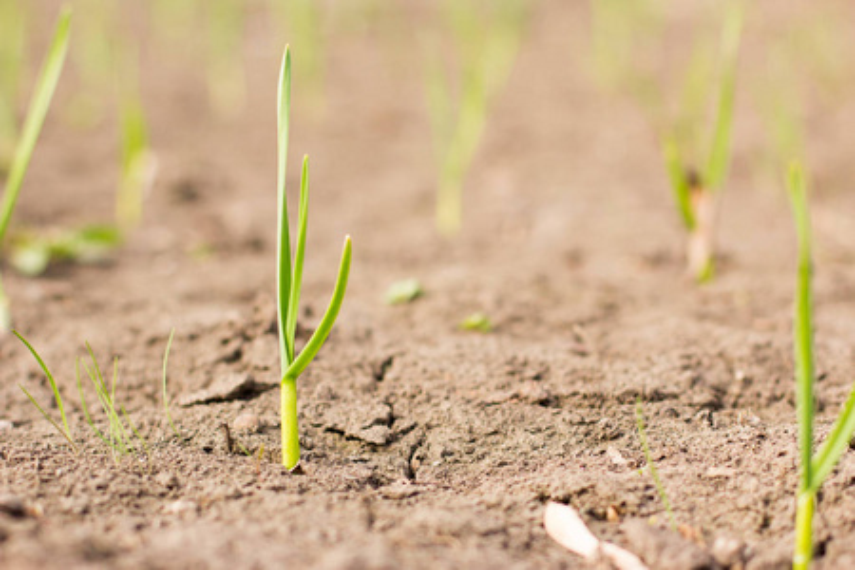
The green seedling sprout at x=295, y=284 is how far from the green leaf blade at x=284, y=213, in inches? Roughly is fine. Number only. 1
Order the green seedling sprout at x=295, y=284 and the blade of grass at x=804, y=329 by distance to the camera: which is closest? blade of grass
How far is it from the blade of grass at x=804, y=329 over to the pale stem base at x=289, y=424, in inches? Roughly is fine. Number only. 7
